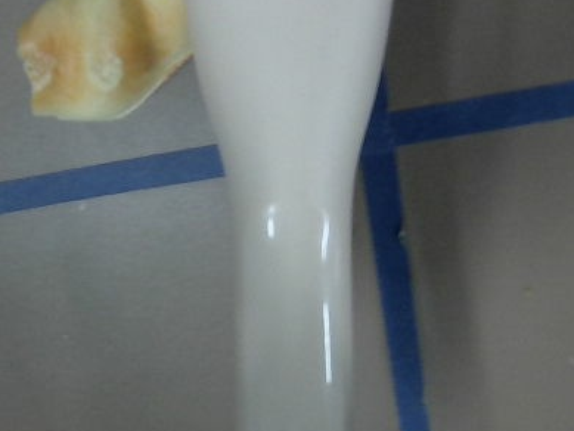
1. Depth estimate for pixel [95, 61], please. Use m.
It's roughly 0.164 m from the lens.
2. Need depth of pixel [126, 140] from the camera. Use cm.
Estimated at 19.9 cm.
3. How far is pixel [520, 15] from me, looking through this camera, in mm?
183 mm or so.
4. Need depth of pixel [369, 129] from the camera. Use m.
Roughly 0.195 m from the viewpoint.
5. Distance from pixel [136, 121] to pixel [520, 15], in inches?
I get 4.2 in.
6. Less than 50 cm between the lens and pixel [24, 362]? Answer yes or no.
Yes
